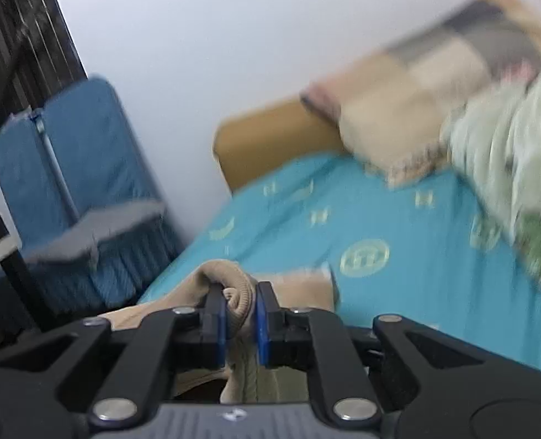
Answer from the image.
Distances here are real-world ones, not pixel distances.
[INFO] point-to-point distance the point at column 31, row 155–the point at column 213, row 321: 66.7 inches
[INFO] point-to-point distance the point at column 78, row 213–the point at column 465, row 1: 61.2 inches
[INFO] point-to-point distance the point at column 210, row 208–the point at column 271, row 213: 24.2 inches
[INFO] which farther the point at column 213, row 321 or the point at column 210, row 208: the point at column 210, row 208
[INFO] range to the point at column 465, row 1: 38.2 inches
[INFO] farther target (the point at column 31, row 155, the point at column 291, row 176): the point at column 31, row 155
